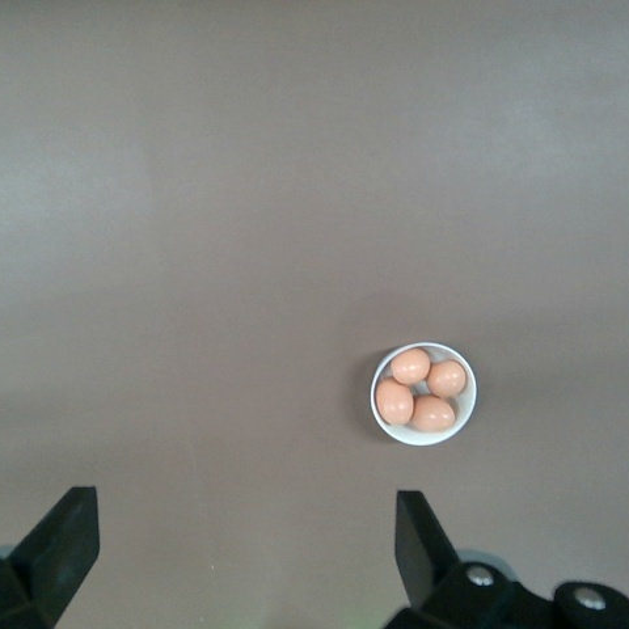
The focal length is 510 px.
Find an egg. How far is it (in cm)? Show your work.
Location: (393, 399)
Opposite edges: (394, 380), (394, 423)
Apparent size = 423 - 380 = 43 px
Actual size ~ 4.8 cm
Distance = focal length * actual size / apparent size = 510 * 4.8 / 43 = 56.9 cm
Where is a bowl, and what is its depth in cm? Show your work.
Location: (440, 353)
Opposite edges: (423, 342), (423, 444)
Apparent size = 444 - 342 = 102 px
Actual size ~ 11.7 cm
Distance = focal length * actual size / apparent size = 510 * 11.7 / 102 = 58.5 cm
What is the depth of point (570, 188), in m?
0.576
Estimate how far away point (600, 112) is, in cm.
56.3
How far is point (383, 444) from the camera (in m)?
0.622
